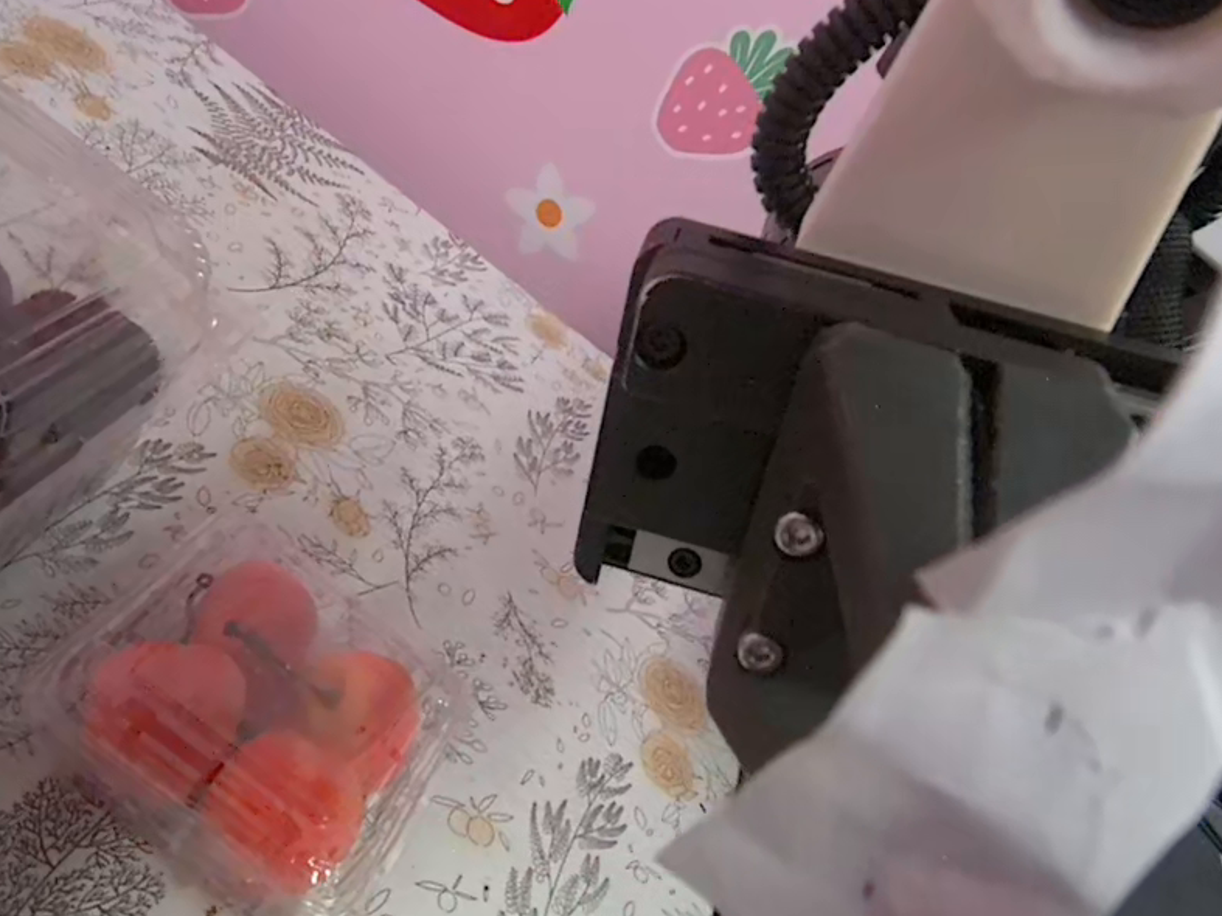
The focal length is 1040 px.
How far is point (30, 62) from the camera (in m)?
0.52
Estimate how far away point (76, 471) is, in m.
0.29
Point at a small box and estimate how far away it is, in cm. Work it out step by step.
Location: (244, 704)
Opposite edges: (125, 598), (397, 843)
Size in pixels = sqrt((397 - 125)^2 + (843 - 598)^2) = 366 px
True size ≈ 10.1 cm
Distance from the camera = focal length * true size / size in pixels = 1040 * 10.1 / 366 = 28.7 cm
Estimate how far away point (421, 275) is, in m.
0.59
